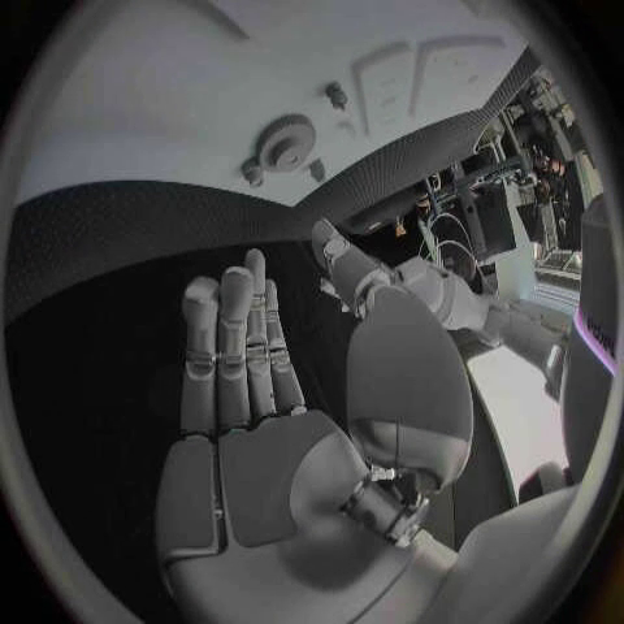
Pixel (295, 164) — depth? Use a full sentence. The range from the camera to pixel (295, 164) is 15.4 cm.
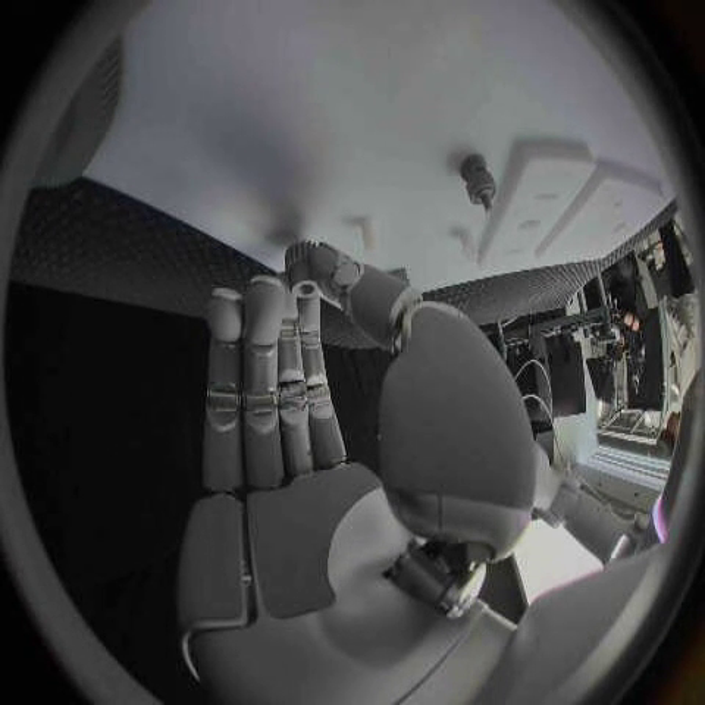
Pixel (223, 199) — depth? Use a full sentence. The range from the camera to pixel (223, 199) is 7.1 cm.
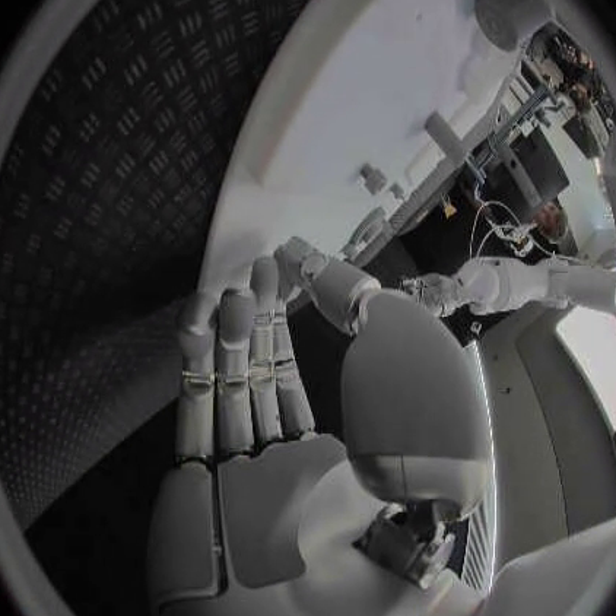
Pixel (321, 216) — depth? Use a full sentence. The range from the camera to pixel (321, 216) is 15.5 cm.
